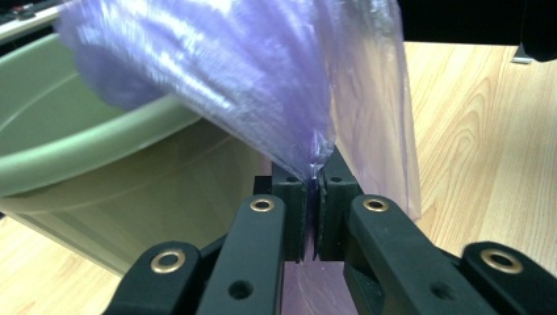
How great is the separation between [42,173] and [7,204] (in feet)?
0.115

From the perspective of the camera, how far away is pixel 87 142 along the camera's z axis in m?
0.086

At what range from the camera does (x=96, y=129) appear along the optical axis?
0.088m

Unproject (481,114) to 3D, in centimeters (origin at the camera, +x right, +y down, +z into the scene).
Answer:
(24.0, -5.1, 33.5)

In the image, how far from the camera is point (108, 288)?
27.5cm

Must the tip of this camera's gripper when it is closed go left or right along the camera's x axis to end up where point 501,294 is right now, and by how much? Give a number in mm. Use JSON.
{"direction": "right", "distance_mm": 29}

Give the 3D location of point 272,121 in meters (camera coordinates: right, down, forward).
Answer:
(-0.002, -0.012, 0.094)

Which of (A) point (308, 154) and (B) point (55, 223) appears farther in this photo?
(B) point (55, 223)

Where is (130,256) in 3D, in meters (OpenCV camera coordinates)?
(-0.067, 0.045, 0.129)

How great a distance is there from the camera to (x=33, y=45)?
212 mm

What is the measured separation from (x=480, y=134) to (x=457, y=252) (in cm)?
15.4

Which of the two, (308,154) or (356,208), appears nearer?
(356,208)

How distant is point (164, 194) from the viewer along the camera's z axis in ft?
0.392

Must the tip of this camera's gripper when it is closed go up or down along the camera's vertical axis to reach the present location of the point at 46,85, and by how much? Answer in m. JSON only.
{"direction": "up", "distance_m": 0.063}

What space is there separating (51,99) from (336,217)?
0.246 meters

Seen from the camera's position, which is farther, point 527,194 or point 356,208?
point 527,194

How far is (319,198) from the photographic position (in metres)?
0.083

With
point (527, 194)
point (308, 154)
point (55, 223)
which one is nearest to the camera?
point (308, 154)

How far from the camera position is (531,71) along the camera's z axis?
37.0 centimetres

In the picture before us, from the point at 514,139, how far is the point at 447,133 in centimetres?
6.2

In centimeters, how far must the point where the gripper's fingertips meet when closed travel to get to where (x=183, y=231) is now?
6.0

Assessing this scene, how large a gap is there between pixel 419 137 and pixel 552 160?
0.117 metres

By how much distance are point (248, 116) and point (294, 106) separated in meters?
0.017

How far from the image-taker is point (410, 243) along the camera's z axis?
0.060m

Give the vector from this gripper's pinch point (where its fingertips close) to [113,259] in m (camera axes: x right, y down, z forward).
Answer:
(-0.086, 0.040, 0.018)

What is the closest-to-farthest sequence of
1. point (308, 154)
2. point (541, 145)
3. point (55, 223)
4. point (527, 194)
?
point (308, 154), point (55, 223), point (527, 194), point (541, 145)

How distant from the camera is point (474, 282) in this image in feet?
0.180
